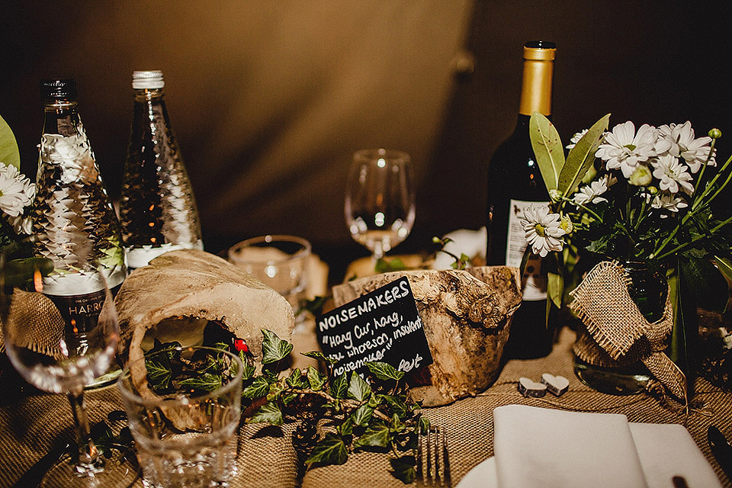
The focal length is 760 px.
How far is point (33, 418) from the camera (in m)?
0.63
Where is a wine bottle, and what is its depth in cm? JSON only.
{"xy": [518, 197], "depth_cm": 67.7}
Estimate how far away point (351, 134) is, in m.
1.19
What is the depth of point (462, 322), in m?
0.62
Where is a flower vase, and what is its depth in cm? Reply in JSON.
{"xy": [629, 362], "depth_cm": 65.2}
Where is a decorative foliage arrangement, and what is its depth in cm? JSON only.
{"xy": [314, 403], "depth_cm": 63.2}
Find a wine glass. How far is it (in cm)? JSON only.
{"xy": [380, 199], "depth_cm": 85.2}
